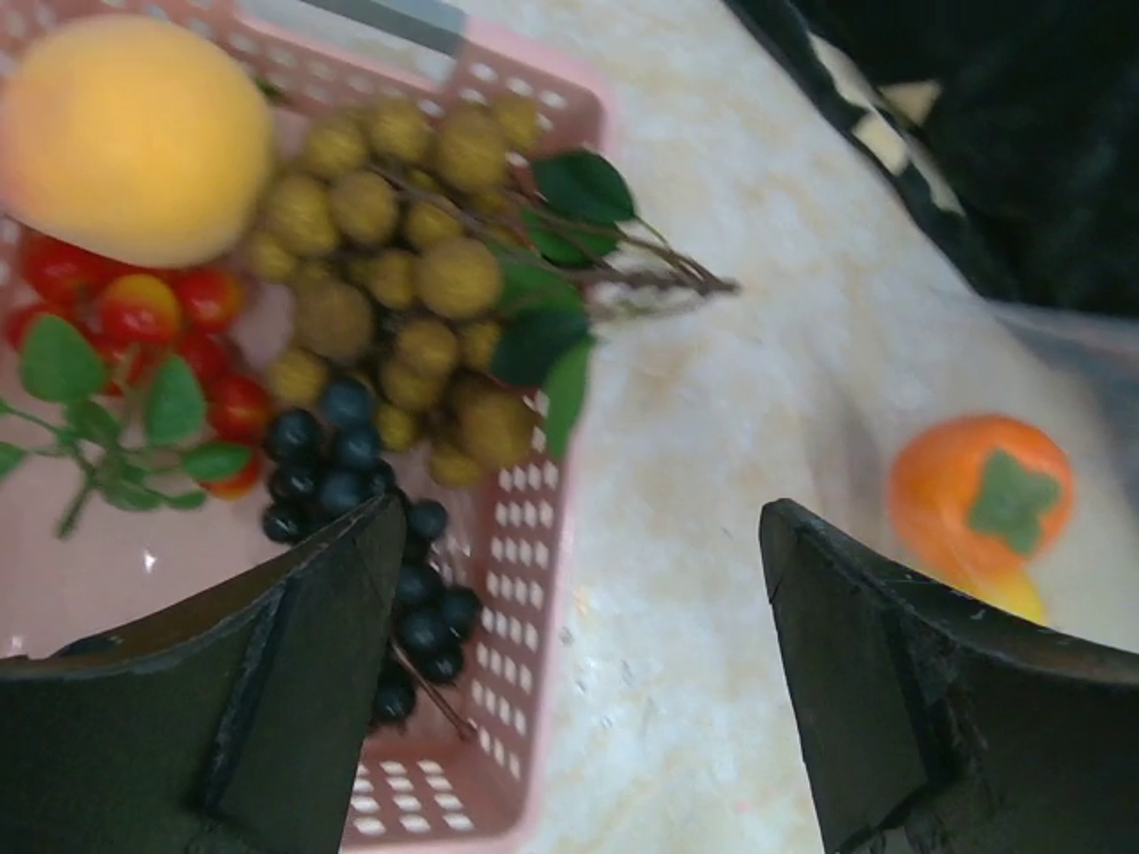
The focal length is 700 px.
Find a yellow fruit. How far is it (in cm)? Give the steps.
Pixel: (456, 271)
Edges: (429, 249), (488, 309)
Span in pixels = √((488 - 429)² + (309 - 249)²) = 84 px
Physical span ≈ 2.7 cm
Depth = focal length · physical span / span in pixels = 700 · 2.7 / 84 = 22.5 cm
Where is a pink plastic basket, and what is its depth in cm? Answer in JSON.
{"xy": [433, 790], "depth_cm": 24.9}
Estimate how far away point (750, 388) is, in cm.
39.2
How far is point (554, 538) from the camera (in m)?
0.25
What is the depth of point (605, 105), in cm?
27.6
